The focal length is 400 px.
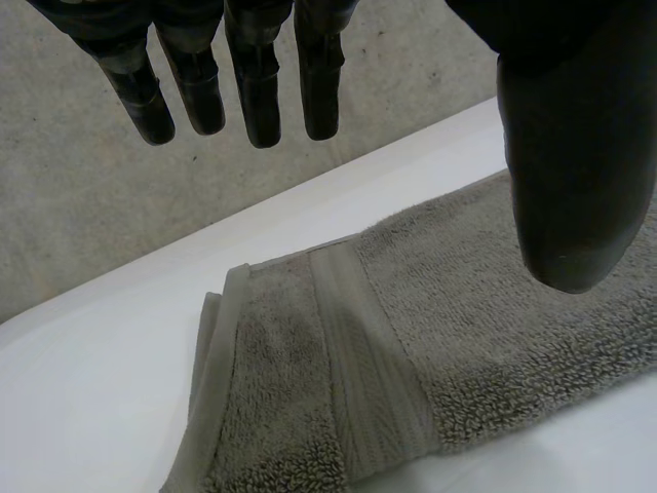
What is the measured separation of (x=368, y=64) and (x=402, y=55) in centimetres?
6.5

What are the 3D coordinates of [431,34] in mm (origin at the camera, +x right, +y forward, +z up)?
(170, 666, 359)

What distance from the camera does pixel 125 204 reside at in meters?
0.58

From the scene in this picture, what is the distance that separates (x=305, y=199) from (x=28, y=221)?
377mm

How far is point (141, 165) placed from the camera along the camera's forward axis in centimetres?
57.0

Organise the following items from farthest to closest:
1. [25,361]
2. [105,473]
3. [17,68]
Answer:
[17,68] > [25,361] > [105,473]

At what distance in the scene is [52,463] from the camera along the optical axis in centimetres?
22.4

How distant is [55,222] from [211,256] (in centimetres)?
26.7

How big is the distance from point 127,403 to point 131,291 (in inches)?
8.01

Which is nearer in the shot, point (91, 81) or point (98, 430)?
point (98, 430)

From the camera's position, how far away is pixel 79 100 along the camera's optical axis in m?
0.52

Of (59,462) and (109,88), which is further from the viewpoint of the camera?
(109,88)

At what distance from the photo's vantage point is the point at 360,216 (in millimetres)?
402

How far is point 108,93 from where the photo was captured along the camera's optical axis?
533mm

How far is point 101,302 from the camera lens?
0.42 meters

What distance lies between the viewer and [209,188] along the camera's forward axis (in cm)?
61.1

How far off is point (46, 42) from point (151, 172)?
192mm

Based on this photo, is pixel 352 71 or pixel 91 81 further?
pixel 352 71

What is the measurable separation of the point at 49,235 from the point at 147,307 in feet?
0.96

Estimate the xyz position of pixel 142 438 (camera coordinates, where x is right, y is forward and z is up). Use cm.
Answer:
(-10.2, 21.8, -10.3)

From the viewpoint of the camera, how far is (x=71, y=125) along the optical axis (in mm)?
529

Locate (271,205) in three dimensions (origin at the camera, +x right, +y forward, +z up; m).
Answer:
(-0.084, 0.583, 0.063)

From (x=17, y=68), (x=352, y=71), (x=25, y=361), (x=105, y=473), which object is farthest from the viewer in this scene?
(x=352, y=71)
